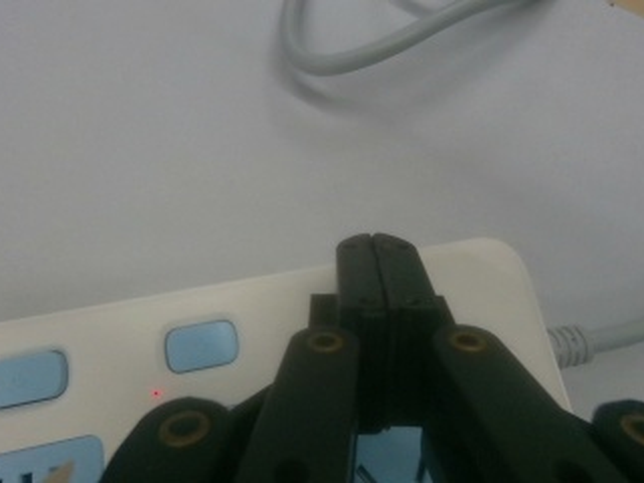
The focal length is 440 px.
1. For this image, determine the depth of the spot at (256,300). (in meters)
approx. 0.117m
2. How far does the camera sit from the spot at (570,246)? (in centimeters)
approx. 15.8cm
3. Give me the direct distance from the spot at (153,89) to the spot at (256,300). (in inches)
approx. 3.9in
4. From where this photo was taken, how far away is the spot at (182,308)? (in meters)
approx. 0.115m
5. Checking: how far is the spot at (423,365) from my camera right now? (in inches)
approx. 3.1in
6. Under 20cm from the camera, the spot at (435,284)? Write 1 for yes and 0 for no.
1
